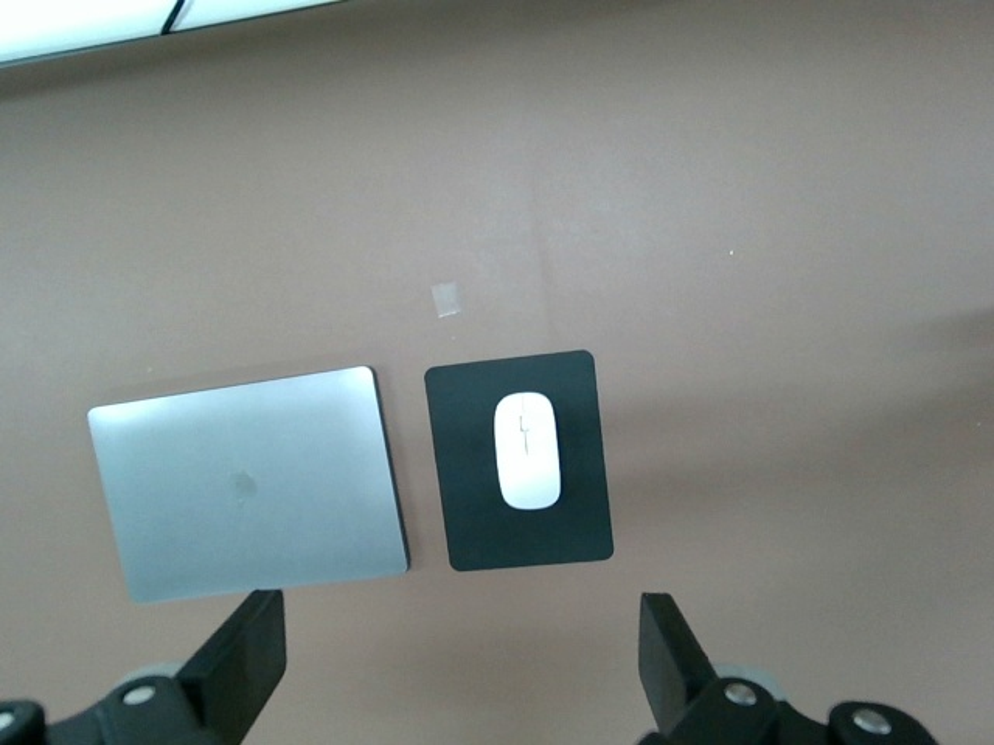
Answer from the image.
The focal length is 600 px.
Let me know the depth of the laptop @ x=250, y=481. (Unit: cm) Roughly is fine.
60 cm, roughly.
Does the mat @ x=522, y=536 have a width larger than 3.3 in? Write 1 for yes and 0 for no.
1
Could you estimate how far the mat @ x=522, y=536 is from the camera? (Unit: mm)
595 mm, roughly.
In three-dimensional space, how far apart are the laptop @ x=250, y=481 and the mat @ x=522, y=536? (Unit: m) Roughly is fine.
0.28 m
